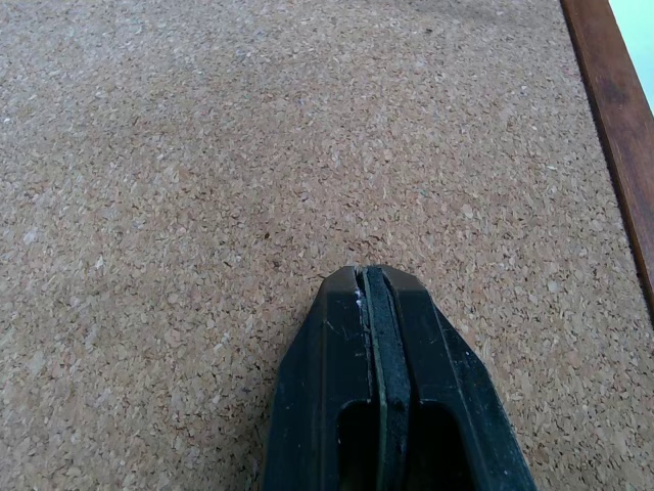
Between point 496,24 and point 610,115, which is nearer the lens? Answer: Point 610,115
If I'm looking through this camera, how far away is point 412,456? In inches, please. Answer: 2.4 inches
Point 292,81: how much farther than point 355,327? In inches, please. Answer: 2.9 inches
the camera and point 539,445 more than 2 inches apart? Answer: Yes
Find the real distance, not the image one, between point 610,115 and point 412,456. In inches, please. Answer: 5.2 inches
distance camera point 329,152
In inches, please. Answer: 5.0 inches
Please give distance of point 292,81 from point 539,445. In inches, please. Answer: 5.2 inches
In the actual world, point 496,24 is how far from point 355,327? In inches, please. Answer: 5.9 inches
